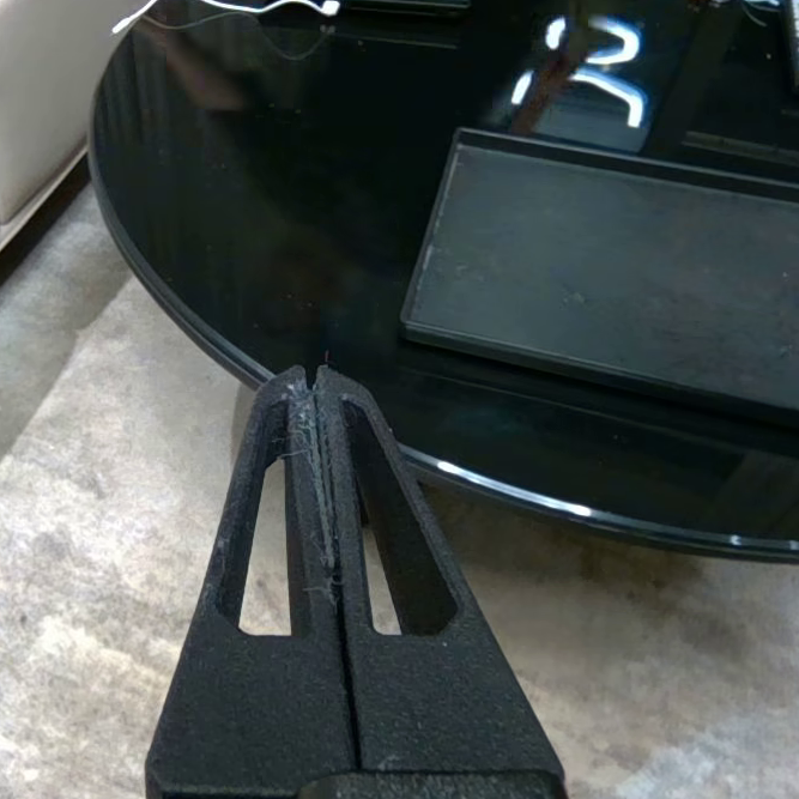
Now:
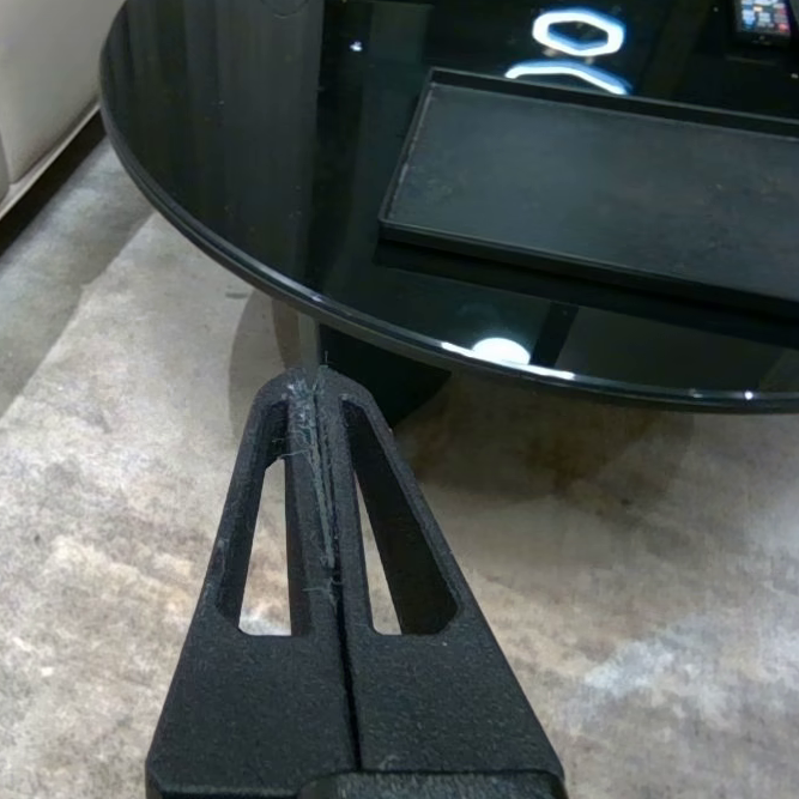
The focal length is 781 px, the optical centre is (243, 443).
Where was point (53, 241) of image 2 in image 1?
[47, 281]
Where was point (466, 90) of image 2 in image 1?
[496, 153]
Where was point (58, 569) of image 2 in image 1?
[44, 655]
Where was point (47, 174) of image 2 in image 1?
[40, 211]
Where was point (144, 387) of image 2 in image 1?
[141, 447]
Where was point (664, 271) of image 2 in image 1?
[728, 384]
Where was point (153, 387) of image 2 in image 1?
[151, 446]
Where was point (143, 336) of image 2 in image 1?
[140, 388]
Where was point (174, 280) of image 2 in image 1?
[174, 326]
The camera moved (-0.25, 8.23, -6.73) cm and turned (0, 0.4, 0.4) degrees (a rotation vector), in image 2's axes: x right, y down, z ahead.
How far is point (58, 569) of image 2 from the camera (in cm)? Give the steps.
Same point in image 1: (44, 655)
Lens distortion: small
Corrected for the turn = (44, 655) rotated by (0, -0.4, -0.4) degrees = (40, 657)
Parallax in y = 657 − 569 = 88 px
Pixels from centre = 657 − 443 = 214 px
Depth = (focal length × move down − pixels from centre × move ahead) / parallax = (781 × 8.23 − 214 × (-6.73)) / 88 = (6427.63 − (-1440.22)) / 88 = 7867.85 / 88 = 89.4 cm
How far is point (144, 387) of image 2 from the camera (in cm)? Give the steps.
Same point in image 1: (141, 447)
Lens distortion: small
Corrected for the turn = (141, 447) rotated by (0, -0.4, -0.4) degrees = (135, 448)
Parallax in y = 448 − 387 = 61 px
Pixels from centre = 448 − 443 = 5 px
Depth = (focal length × move down − pixels from centre × move ahead) / parallax = (781 × 8.23 − 5 × (-6.73)) / 61 = (6427.63 − (-33.65)) / 61 = 6461.28 / 61 = 105.9 cm
